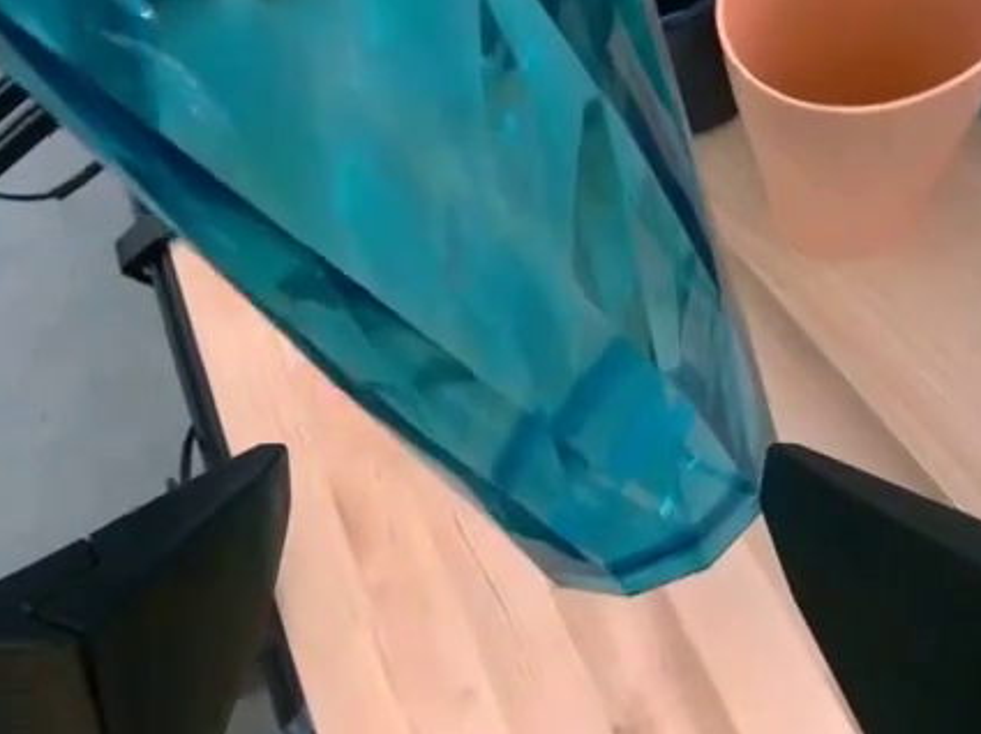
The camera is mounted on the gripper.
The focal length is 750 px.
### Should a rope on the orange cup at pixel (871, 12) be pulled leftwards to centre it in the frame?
Yes

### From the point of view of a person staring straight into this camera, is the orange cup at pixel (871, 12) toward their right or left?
Left

